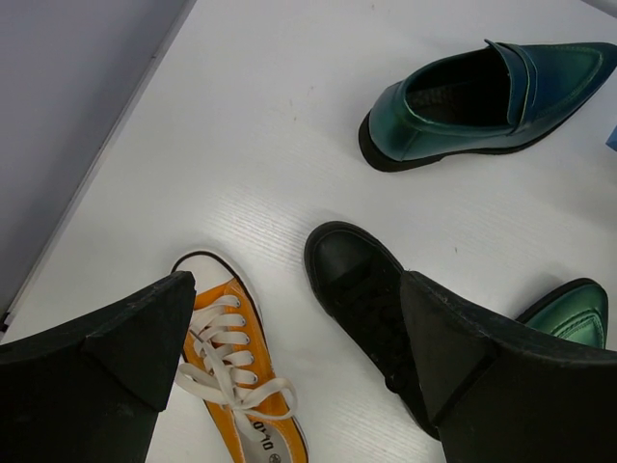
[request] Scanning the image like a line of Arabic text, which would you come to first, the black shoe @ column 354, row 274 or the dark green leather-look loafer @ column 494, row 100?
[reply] The dark green leather-look loafer
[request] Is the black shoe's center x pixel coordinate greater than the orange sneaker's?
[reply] Yes
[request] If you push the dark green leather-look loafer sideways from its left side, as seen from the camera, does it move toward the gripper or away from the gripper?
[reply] Away from the gripper
